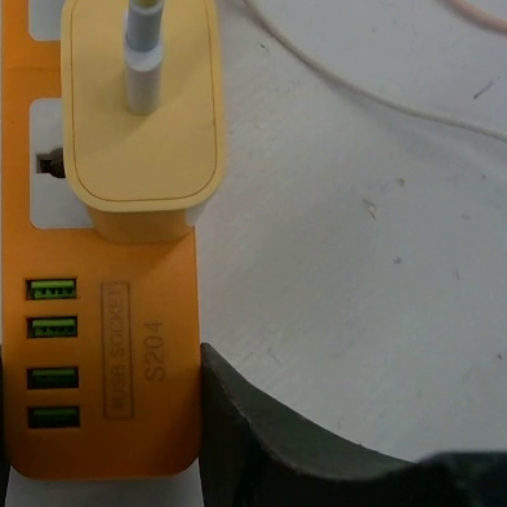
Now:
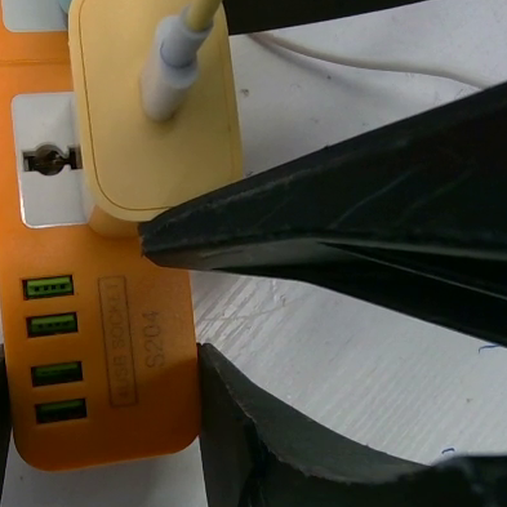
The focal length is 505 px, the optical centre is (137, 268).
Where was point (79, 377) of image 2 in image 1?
moved
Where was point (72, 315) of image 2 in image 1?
moved
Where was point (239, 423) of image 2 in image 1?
on the gripper
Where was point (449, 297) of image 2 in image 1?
moved
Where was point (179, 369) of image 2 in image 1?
moved
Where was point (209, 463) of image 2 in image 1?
on the gripper
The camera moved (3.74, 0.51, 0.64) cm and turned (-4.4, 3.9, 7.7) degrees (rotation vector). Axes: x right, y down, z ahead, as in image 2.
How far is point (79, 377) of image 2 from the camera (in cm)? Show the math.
In image 1: it moved, so can't triangulate
Estimated depth: about 12.7 cm
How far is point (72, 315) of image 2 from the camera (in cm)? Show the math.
In image 1: it moved, so can't triangulate
Estimated depth: about 12.7 cm
